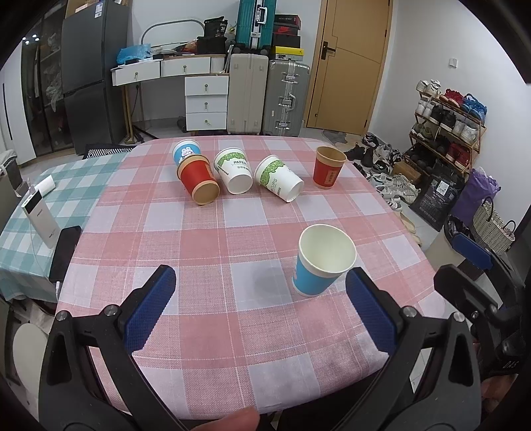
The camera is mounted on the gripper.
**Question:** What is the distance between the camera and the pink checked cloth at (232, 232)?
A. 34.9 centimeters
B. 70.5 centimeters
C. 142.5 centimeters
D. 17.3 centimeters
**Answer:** A

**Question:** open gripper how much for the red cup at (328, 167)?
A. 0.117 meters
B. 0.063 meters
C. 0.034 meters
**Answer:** B

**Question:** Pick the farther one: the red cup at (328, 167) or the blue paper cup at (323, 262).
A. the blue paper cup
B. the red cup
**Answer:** B

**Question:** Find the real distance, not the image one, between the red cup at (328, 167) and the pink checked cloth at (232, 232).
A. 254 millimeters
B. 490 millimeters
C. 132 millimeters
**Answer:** A

